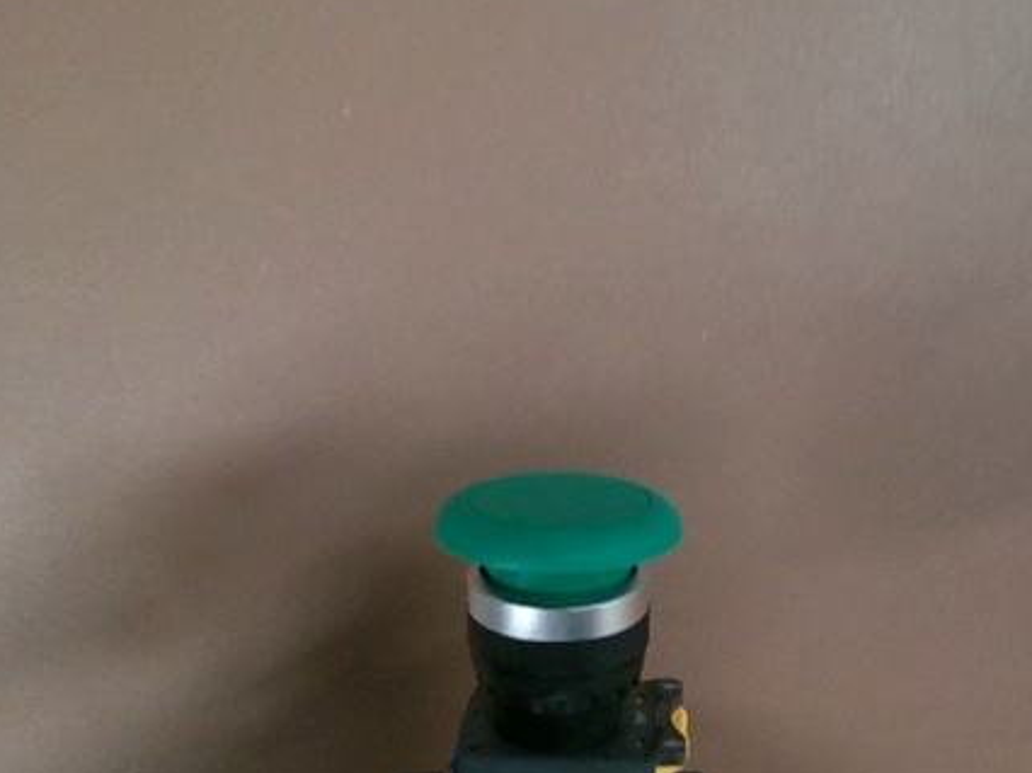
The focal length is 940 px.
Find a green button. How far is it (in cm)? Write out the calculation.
Position in the image: (553, 536)
Opposite edges: (437, 537), (679, 537)
Apparent size = 679 - 437 = 242 px
Physical size ~ 3.7 cm
Distance = focal length * physical size / apparent size = 940 * 3.7 / 242 = 14.4 cm
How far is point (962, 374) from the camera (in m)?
0.296
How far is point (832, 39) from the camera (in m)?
0.277
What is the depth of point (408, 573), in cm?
31.5
